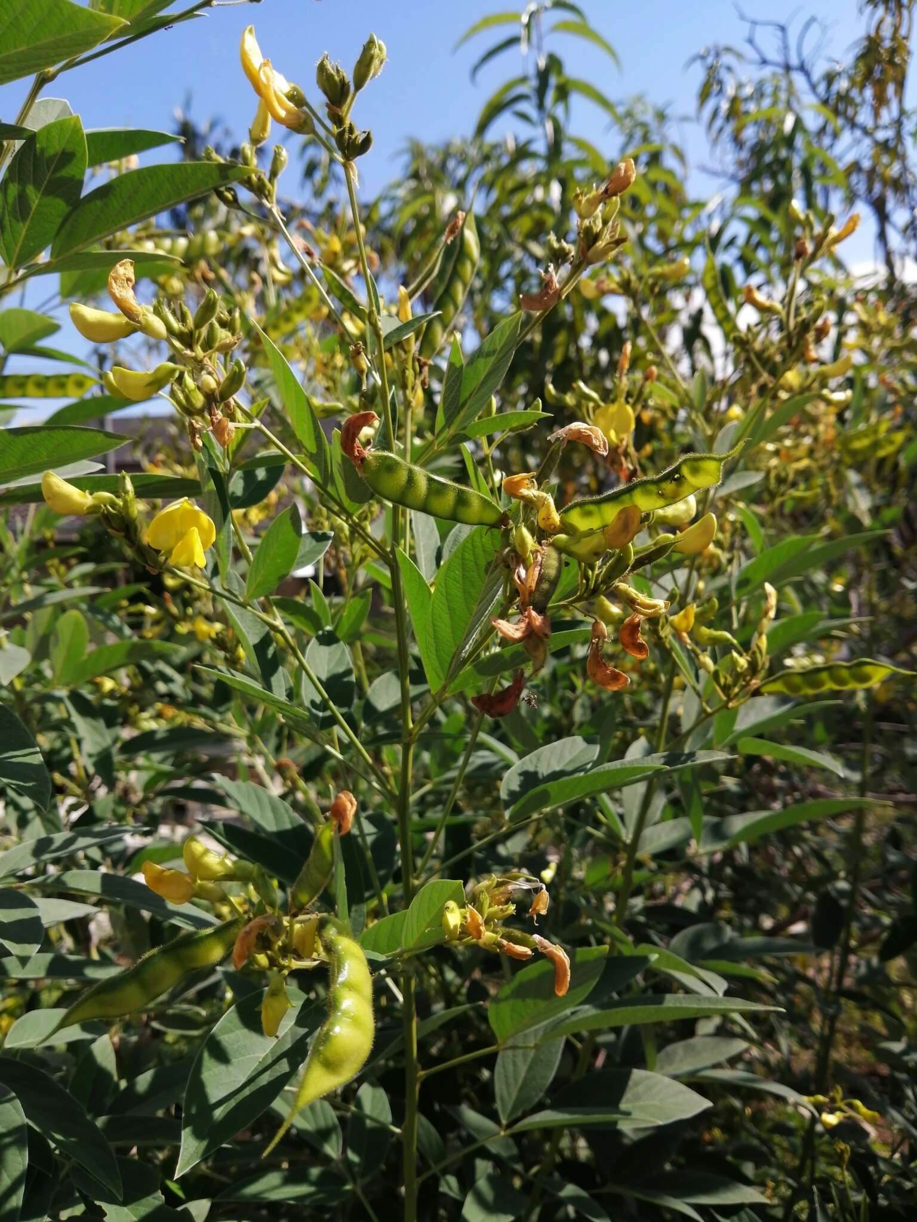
Work out how long the green leaf near (654, 1011) is. Answer in a sentence. From one end to the other, the green leaf near (654, 1011) is roughly 6.5 centimeters.
Report the depth value at the green leaf near (654, 1011). Answer in a sentence. From where the picture was taken, the green leaf near (654, 1011) is about 36.2 centimeters away.
